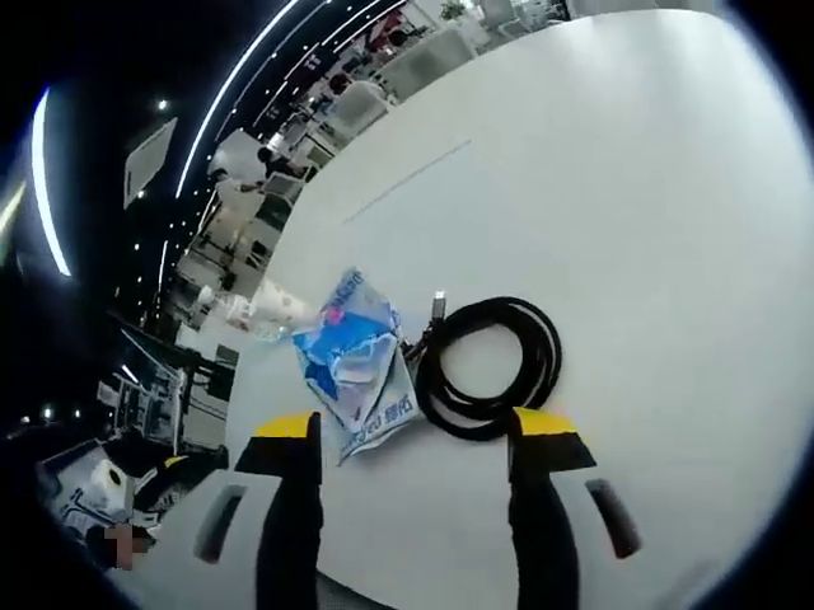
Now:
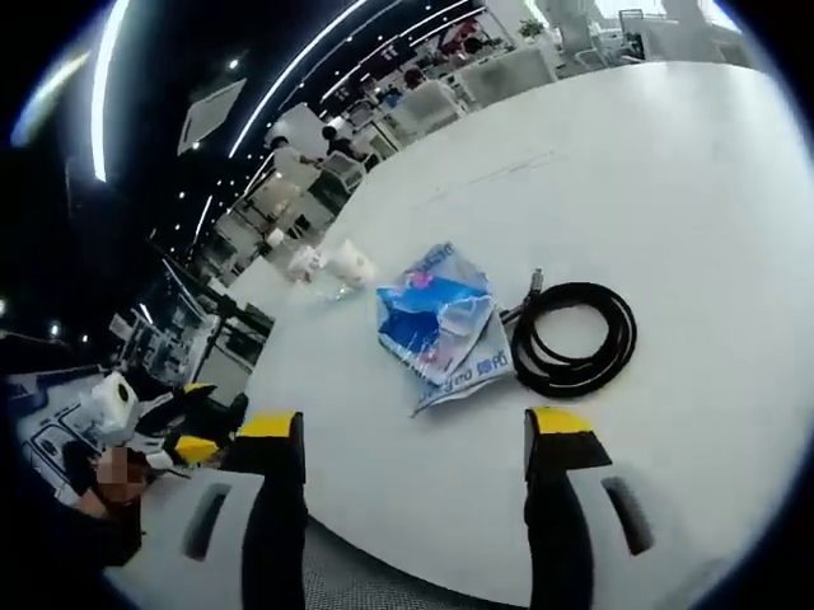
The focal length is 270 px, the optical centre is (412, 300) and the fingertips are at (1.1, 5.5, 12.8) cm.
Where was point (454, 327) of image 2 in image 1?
[355, 375]
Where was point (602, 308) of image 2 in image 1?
[515, 326]
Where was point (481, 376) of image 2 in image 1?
[389, 424]
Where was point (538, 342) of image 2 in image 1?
[444, 379]
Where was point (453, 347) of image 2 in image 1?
[359, 396]
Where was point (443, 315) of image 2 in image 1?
[337, 367]
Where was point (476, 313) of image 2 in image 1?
[377, 355]
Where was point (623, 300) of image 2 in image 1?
[541, 311]
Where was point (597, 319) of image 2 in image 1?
[511, 340]
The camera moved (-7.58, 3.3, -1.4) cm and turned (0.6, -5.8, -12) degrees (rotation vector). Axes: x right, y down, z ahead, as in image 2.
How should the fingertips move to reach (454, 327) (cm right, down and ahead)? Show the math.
Match in image 1: (355, 375)
Lens distortion: small
With the camera's turn undone = (355, 375) rotated by (-0.6, 5.8, 12) degrees = (368, 366)
Shift in x = 368 - 454 = -86 px
Pixels from centre = 368 - 412 = -44 px
Depth = (focal length · move right - pixels from centre · move ahead) / shift = (270 · (-7.58) - (-44) · (-1.4)) / (-86) = (-2046.6 - 61.6) / (-86) = -2108.2 / (-86) = 24.5 cm
Right of the camera = (x - centre x) · depth / focal length = (454 - 412) · 24.5 / 270 = 3.8 cm
Down from the camera = (y - centre y) · depth / focal length = (327 - 300) · 24.5 / 270 = 2.5 cm
From the fingertips = (right, down, depth) - fingertips = (3.8, 2.5, 24.5) - (1.1, 5.5, 12.8) = (2.7, -3.0, 11.7) cm
Would closing now pinch that exact spot? no
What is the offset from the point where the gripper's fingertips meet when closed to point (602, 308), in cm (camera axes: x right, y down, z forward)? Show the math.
Match in image 1: (515, 326)
Lens distortion: too large to triangulate
Depth ≈ 18.8 cm
Right of the camera ≈ 16.2 cm
Down from the camera ≈ 0.7 cm
From the fingertips = (right, down, depth) - fingertips = (16.2, 0.7, 18.8) - (1.1, 5.5, 12.8) = (15.1, -4.8, 6.0) cm
Would closing now pinch that exact spot? no
